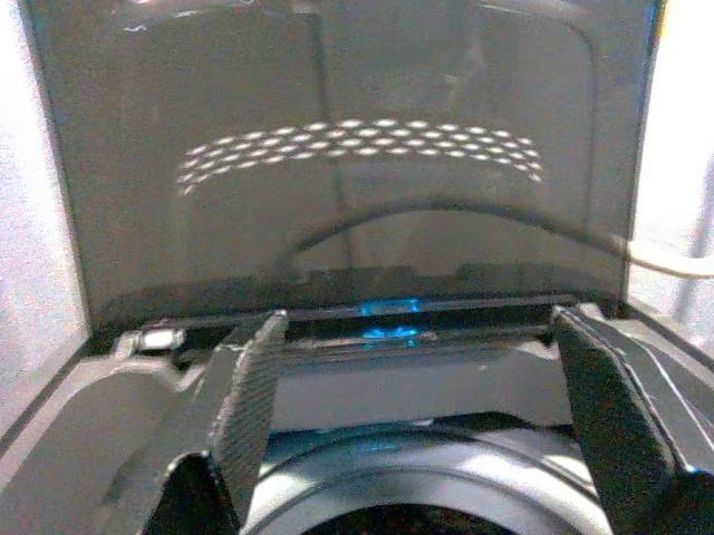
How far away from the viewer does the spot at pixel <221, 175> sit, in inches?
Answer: 12.9 in
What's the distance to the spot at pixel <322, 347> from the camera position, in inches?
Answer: 13.9 in
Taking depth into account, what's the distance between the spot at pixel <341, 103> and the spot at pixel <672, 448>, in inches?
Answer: 12.1 in
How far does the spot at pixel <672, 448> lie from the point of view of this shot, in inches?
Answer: 2.5 in
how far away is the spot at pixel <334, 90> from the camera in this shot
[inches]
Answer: 12.8 in
